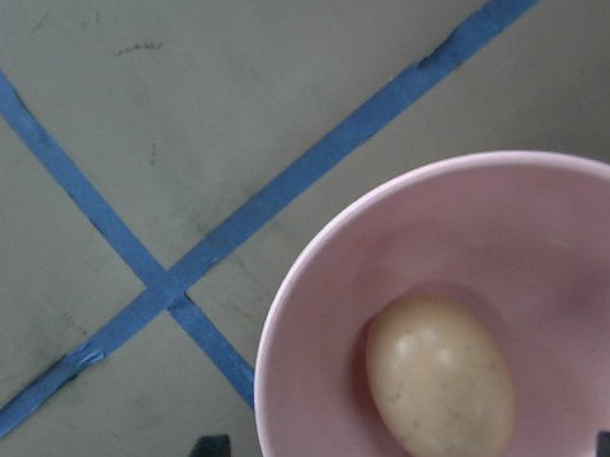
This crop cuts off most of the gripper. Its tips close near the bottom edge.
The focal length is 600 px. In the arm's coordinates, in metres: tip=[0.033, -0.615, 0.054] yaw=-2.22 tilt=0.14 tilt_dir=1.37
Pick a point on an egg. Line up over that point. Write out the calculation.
Egg: pixel (435, 367)
Spot straight below the gripper: (412, 416)
Offset right in the image ≈ 0.006 m
Offset up in the image ≈ 0.015 m
Image right, in the arm's axes = (cos(yaw), sin(yaw)) = (cos(-2.22), sin(-2.22)) = (-0.605, -0.797)
Image up, in the arm's axes = (-sin(yaw), cos(yaw)) = (0.797, -0.605)
Move = offset right * image right + offset up * image up = 0.006 * (-0.605, -0.797) + 0.015 * (0.797, -0.605) = (0.008, -0.014) m
Goal = tip + move = (0.033, -0.615) + (0.008, -0.014) = (0.041, -0.629) m
Distance to move = sqrt(0.008^2 + (-0.014)^2) = 0.016 m
Lined up before moving (within 0.02 m)? 0.016 < 0.02, so yes
